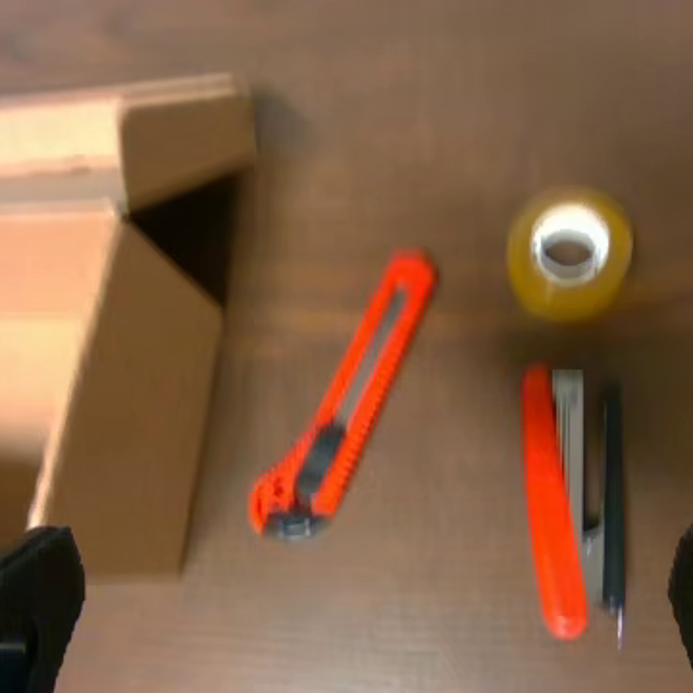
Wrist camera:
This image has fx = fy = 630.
Prompt: How big is the gap between the gripper tips and the thin dark pen? Reply in plain English.
Response: The gap between the jaw tips and the thin dark pen is about 19.1 centimeters.

Prompt: Please report the left/right offset of the orange box cutter from the gripper. Reply in plain English.
Response: The TCP must translate sideways to align with the orange box cutter, by 1.2 centimeters to the left.

Prompt: Does the TCP fall short of the yellow tape roll after 50 centimeters along its heading? Yes or no?
Response: no

Prompt: how much left or right till im lined up with the yellow tape roll
Reply in plain English.
Response: The lateral offset of the yellow tape roll from the gripper fingertips is 9.3 centimeters to the right.

Prompt: After a 30 centimeters push forward along its pointing axis, is the end effector still shy of the orange box cutter? Yes or no?
Response: no

